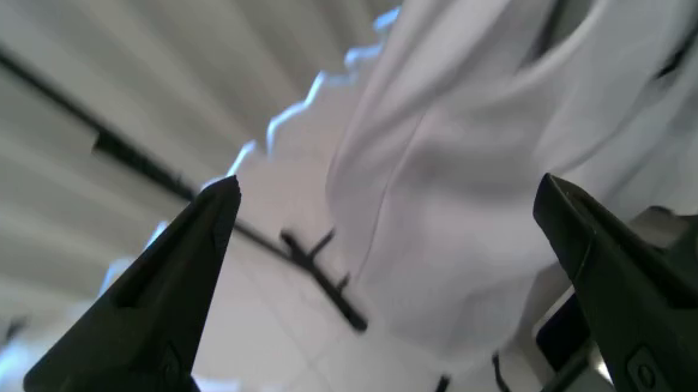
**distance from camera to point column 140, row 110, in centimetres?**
about 114.9cm

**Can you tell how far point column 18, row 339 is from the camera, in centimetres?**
about 144.7cm

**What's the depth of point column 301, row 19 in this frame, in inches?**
about 50.2in

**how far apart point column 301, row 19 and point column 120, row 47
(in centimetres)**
about 54.1cm

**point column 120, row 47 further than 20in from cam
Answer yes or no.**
yes

